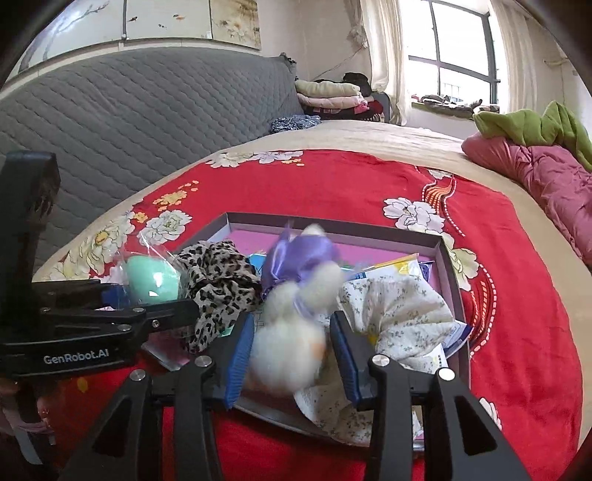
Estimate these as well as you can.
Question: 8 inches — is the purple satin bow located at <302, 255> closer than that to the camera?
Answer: Yes.

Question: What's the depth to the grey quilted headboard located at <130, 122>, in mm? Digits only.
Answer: 478

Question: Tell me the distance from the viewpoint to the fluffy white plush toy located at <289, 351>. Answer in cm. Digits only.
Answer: 9.7

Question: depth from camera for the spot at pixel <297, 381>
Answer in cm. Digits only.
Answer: 9.6

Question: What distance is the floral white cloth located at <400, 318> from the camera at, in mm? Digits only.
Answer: 105

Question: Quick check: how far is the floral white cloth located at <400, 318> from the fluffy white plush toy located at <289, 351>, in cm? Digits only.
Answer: 5.8

